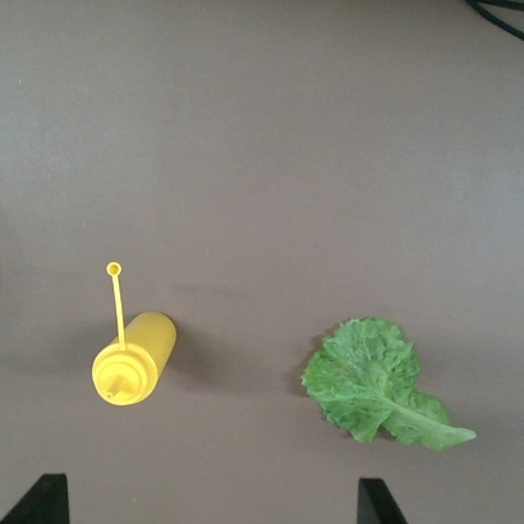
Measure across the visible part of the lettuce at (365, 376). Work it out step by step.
Real span: about 13.4 cm
Endpoints: (334, 333), (412, 442)
Apparent span = sqrt((412 - 334)^2 + (442 - 333)^2) = 134 px
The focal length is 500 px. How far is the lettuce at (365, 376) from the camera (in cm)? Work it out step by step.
Distance from the camera = focal length * real span / apparent span = 500 * 13.4 / 134 = 50.0 cm
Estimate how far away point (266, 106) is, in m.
0.46
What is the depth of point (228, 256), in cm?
48.2
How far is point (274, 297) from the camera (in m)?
0.49
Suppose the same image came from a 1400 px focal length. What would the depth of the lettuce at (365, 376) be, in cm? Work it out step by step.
Distance from the camera = focal length * real span / apparent span = 1400 * 13.4 / 134 = 140.0 cm
